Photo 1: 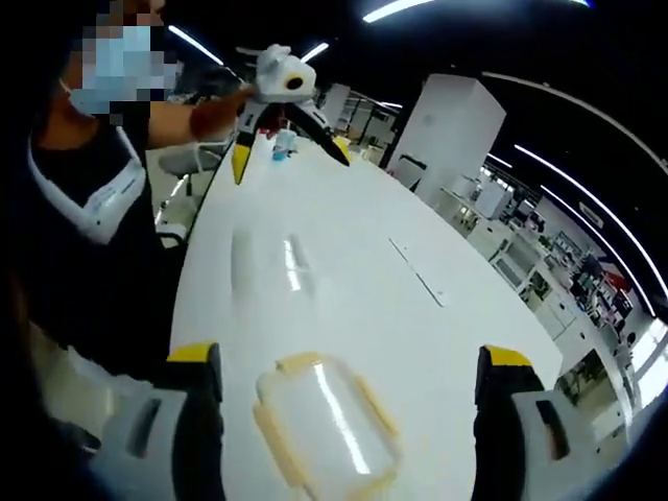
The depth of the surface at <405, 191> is 142 cm.
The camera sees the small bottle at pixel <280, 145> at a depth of 94 cm.
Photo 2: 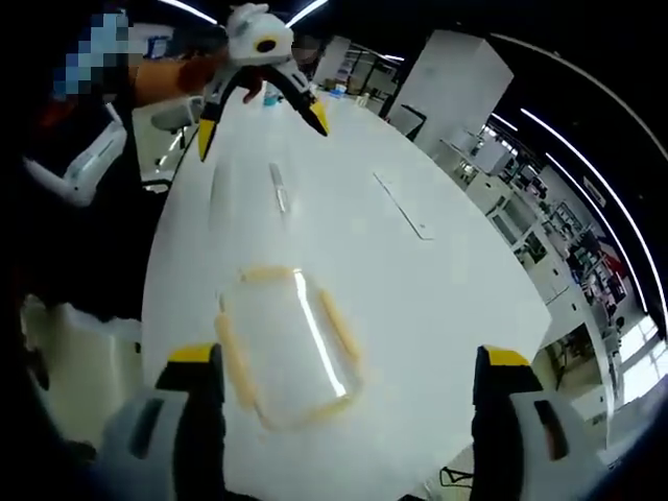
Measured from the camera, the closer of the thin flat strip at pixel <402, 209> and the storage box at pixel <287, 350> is the storage box.
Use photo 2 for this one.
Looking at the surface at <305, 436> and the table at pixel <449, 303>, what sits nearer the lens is the surface at <305, 436>.
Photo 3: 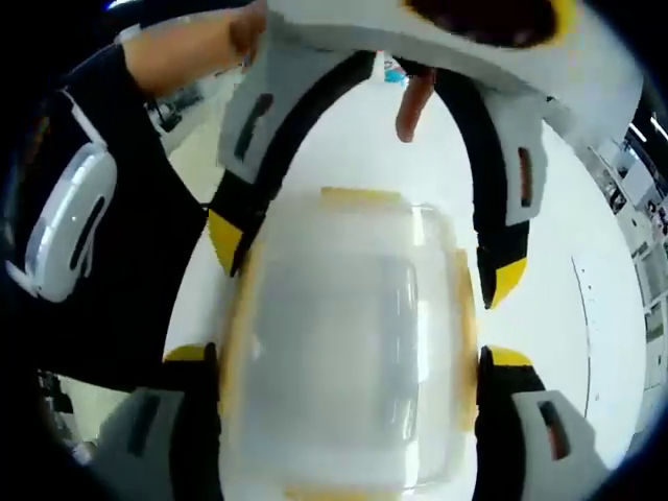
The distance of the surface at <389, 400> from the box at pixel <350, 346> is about 6 cm.
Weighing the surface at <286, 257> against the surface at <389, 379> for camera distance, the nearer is the surface at <389, 379>.
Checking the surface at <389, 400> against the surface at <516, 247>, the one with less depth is the surface at <516, 247>.
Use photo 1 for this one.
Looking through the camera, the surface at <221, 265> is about 37 cm away.
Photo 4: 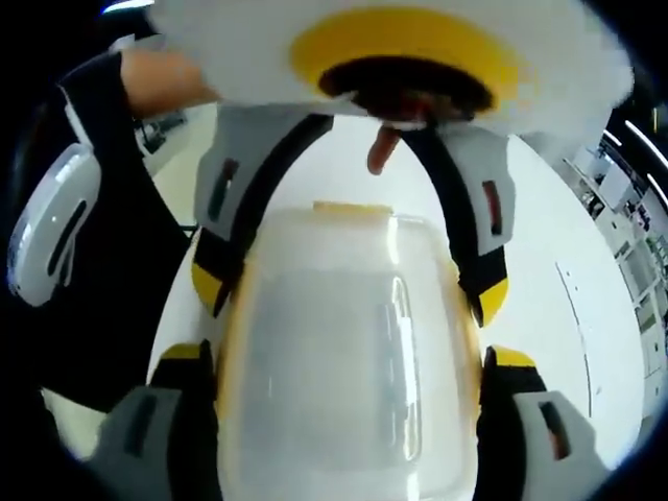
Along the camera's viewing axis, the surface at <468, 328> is 11 cm out.
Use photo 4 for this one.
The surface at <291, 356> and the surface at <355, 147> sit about 38 cm from each other.
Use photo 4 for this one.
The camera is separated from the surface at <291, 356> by 17 cm.
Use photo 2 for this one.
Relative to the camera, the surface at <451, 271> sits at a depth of 49 cm.
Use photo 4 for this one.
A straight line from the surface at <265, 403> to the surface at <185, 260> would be 18 cm long.
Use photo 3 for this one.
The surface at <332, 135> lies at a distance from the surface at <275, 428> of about 42 cm.
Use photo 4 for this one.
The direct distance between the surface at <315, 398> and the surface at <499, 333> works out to 20 cm.
